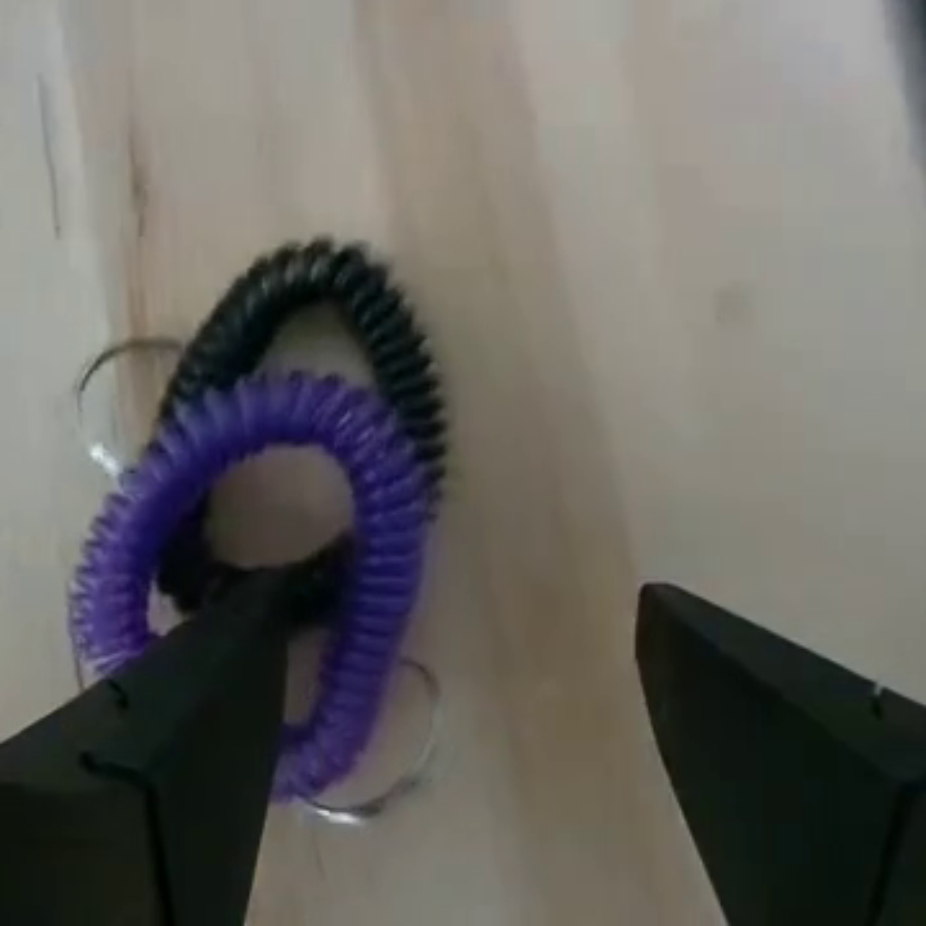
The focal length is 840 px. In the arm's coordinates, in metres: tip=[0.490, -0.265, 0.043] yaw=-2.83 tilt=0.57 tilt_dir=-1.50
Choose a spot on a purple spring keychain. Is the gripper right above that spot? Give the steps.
Purple spring keychain: at (297, 410)
Going straight down, the gripper lands at: (452, 619)
Error right in the picture: about -0.024 m
Error up in the picture: about 0.026 m
Picture right, in the arm's axes = (cos(yaw), sin(yaw)) = (cos(-2.83), sin(-2.83)) = (-0.952, -0.307)
Picture up, in the arm's axes = (-sin(yaw), cos(yaw)) = (0.307, -0.952)
Move = error right * picture right + error up * picture up = -0.024 * (-0.952, -0.307) + 0.026 * (0.307, -0.952) = (0.031, -0.017) m
Goal = tip + move = (0.490, -0.265) + (0.031, -0.017) = (0.521, -0.282) m
Length of the move = sqrt(0.031^2 + (-0.017)^2) = 0.035 m
Lined up (within 0.02 m)? 0.035 >= 0.02, so no
